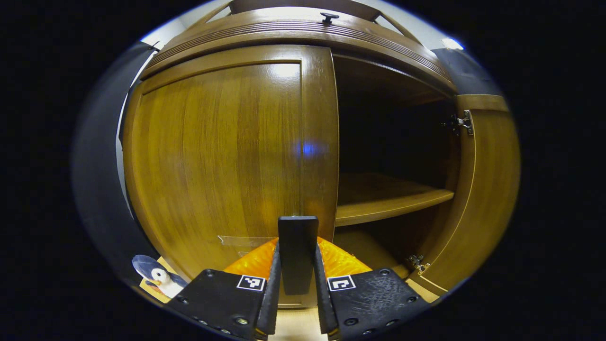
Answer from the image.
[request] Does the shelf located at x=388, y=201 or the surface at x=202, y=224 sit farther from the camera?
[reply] the shelf located at x=388, y=201
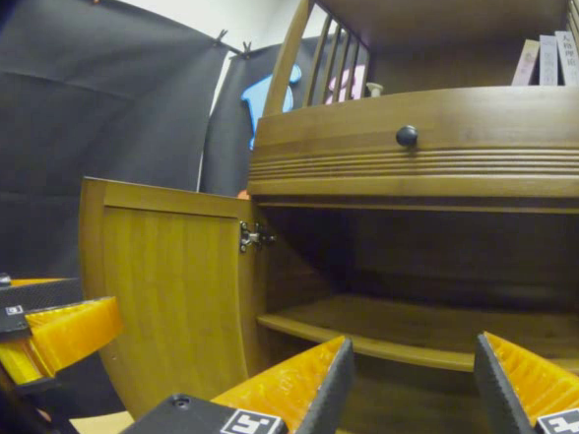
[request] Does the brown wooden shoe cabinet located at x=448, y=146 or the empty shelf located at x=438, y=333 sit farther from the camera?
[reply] the empty shelf
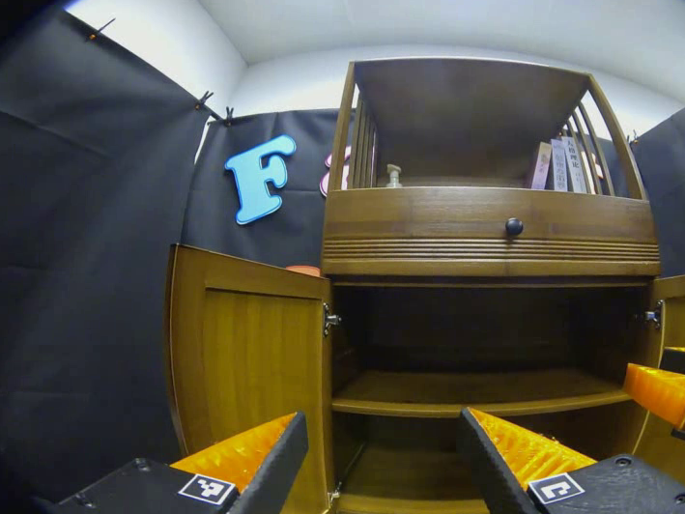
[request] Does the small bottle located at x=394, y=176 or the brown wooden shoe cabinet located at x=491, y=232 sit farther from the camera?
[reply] the small bottle
